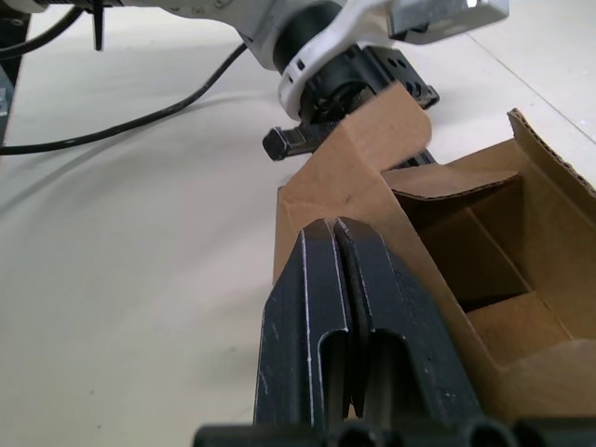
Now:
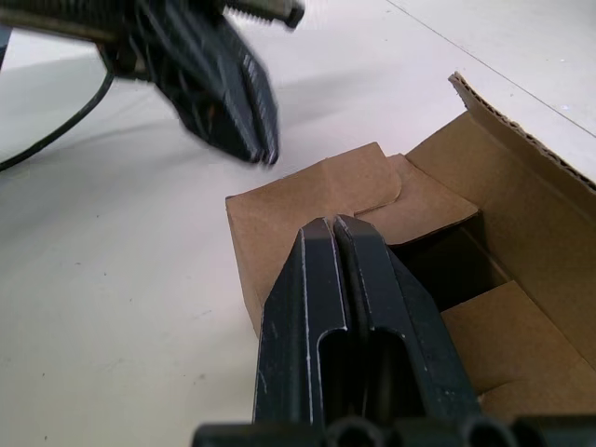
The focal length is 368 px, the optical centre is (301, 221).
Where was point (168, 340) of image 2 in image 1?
[199, 313]
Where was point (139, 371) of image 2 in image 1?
[173, 339]
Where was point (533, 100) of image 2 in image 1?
[552, 111]
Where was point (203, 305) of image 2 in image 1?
[232, 284]
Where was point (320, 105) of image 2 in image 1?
hidden
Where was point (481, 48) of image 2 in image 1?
[508, 52]
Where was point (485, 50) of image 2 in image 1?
[512, 54]
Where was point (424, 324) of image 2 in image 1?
on the gripper
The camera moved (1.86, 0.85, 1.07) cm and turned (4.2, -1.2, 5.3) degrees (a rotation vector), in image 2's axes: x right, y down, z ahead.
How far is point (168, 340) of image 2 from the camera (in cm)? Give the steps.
Same point in image 1: (199, 313)
Lens distortion: small
Without the rotation = (199, 313) rotated by (-4.2, 1.2, -5.3) degrees = (215, 351)
Disparity in x = 215 − 168 = 47 px
Pixels from centre = 215 − 301 = -86 px
Depth = (focal length × move right − pixels from centre × move ahead) ÷ disparity = (368 × 1.86 − (-86) × 1.07) ÷ 47 = (684.48 − (-92.02)) ÷ 47 = 776.5 ÷ 47 = 16.5 cm
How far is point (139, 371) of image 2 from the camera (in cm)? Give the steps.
Same point in image 1: (173, 339)
Lens distortion: small
Without the rotation = (173, 339) rotated by (-4.2, 1.2, -5.3) degrees = (191, 380)
Disparity in x = 191 − 139 = 52 px
Pixels from centre = 191 − 301 = -110 px
Depth = (focal length × move right − pixels from centre × move ahead) ÷ disparity = (368 × 1.86 − (-110) × 1.07) ÷ 52 = (684.48 − (-117.7)) ÷ 52 = 802.18 ÷ 52 = 15.4 cm
